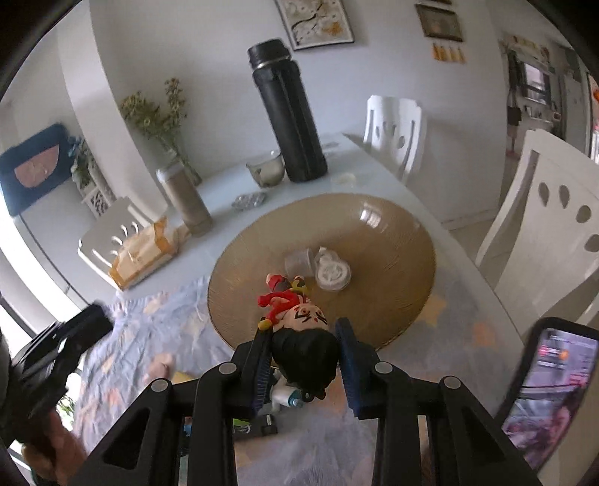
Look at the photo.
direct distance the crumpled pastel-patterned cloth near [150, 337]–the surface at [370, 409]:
0.406 meters
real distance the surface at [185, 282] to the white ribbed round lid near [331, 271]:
0.292 meters
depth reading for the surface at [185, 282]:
0.416 meters
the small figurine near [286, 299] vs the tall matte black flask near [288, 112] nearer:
the small figurine
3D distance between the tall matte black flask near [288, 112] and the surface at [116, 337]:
0.619 meters
